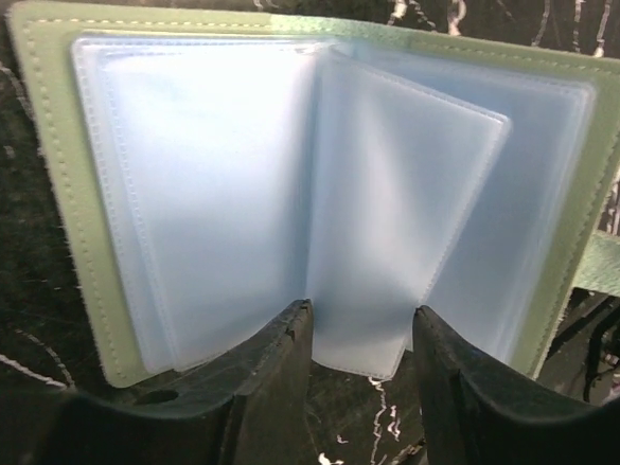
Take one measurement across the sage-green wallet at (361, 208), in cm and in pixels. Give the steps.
Physical size ~ 13.4 cm
Opposite edges: (55, 192), (596, 222)
Size in pixels = sqrt((596 - 55)**2 + (222 - 192)**2) = 542 px
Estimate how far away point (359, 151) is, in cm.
12.7
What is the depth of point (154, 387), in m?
0.149
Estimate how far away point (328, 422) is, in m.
0.210
